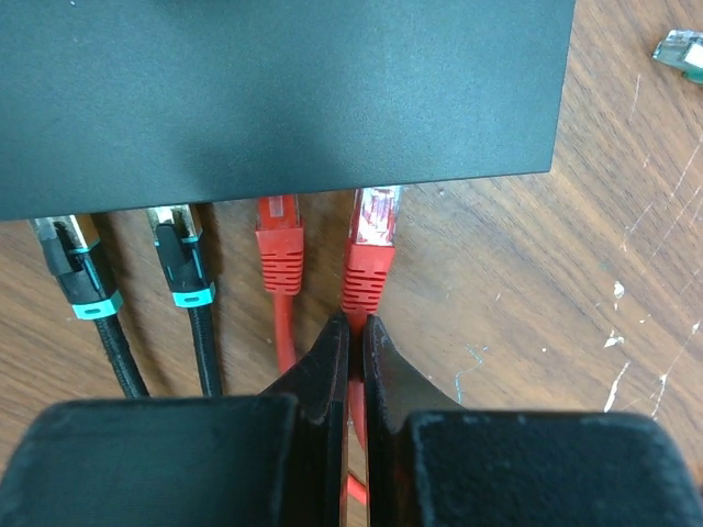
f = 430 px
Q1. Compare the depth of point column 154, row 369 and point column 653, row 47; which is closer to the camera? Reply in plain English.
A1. In the comparison between point column 154, row 369 and point column 653, row 47, the closer to the camera is point column 653, row 47.

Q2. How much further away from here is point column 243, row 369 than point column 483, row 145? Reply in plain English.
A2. With point column 483, row 145 set to zero depth, point column 243, row 369 sits at 0.052 m.

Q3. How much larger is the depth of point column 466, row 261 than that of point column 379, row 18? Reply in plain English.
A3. The extra depth of point column 466, row 261 over point column 379, row 18 is 0.060 m.

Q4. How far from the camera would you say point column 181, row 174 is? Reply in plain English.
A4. The camera is separated from point column 181, row 174 by 0.100 m.

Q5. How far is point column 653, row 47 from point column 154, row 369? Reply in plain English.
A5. Going straight from point column 653, row 47 to point column 154, row 369 covers 0.191 m.

